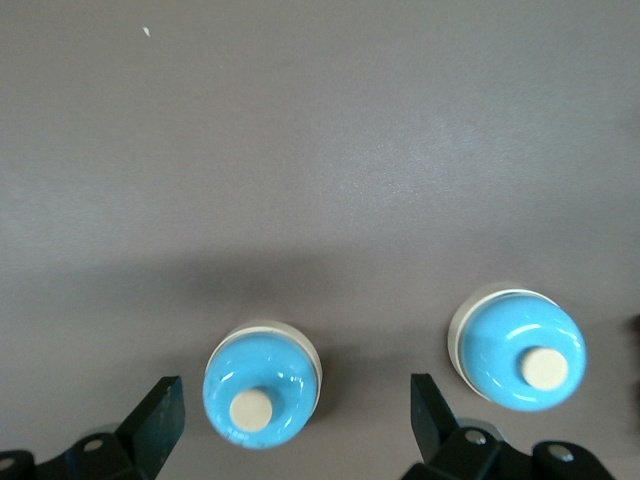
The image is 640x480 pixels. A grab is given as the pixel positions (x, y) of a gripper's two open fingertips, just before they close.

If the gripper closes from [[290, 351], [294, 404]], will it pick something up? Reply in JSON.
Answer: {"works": false, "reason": "too_narrow"}

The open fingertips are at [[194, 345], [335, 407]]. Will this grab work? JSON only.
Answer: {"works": true}

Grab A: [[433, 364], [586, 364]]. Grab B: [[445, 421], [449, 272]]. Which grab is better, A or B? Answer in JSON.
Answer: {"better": "A", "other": "slips"}

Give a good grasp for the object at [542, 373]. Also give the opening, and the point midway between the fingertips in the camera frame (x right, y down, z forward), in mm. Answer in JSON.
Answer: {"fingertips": [[460, 405], [559, 283]], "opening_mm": 84, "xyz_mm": [100, 56, 206]}

